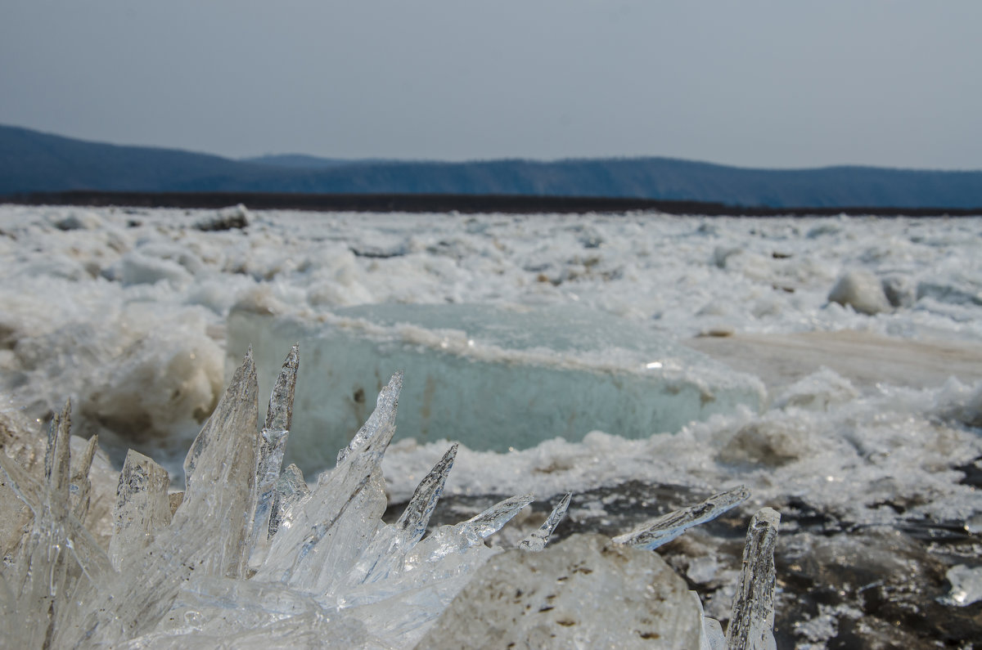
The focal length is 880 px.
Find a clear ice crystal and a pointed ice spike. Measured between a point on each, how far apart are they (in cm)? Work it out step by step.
Clear ice crystal: at (273, 455), depth ≈ 68.2 cm
Pointed ice spike: at (225, 474), depth ≈ 64.2 cm
Gap in the image plane ≈ 2.6 cm
Depth gap = 68.2 - 64.2 = 4.0 cm
Straight-line distance = sqrt(gap in the image plane^2 + depth gap^2) = sqrt(2.6^2 + 4.0^2) = 4.8 cm
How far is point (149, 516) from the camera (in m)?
0.665
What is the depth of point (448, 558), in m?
0.666
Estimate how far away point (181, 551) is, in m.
0.619
